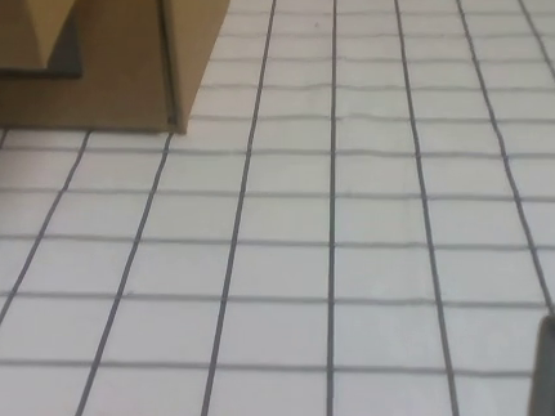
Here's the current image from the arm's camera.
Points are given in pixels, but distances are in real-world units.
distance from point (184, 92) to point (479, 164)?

17.5 cm.

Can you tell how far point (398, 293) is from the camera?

34.7 cm.

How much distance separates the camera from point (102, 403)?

30.1 cm.

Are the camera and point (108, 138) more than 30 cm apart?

Yes.

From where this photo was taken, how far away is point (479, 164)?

43.0 cm.

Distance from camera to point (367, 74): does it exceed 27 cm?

Yes.

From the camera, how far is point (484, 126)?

46.2 cm.

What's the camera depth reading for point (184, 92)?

46.1 cm.

